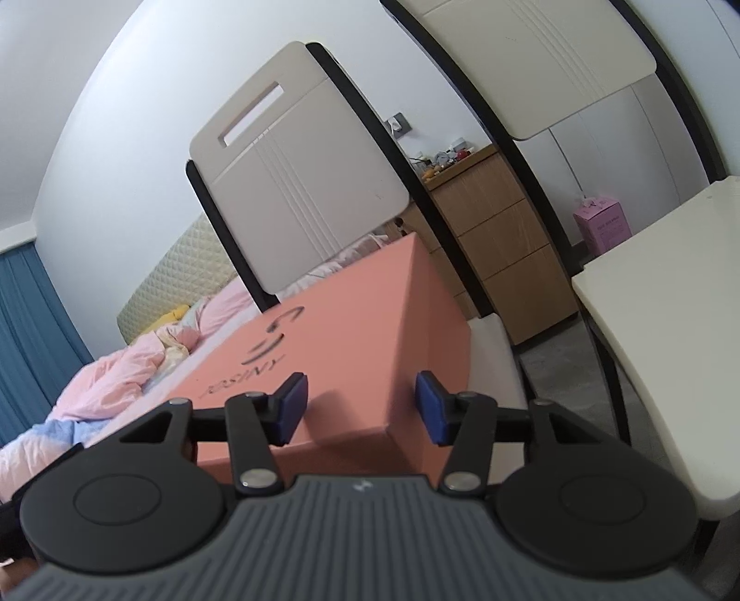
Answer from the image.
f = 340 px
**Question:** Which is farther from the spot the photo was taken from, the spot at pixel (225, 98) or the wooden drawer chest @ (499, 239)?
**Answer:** The spot at pixel (225, 98).

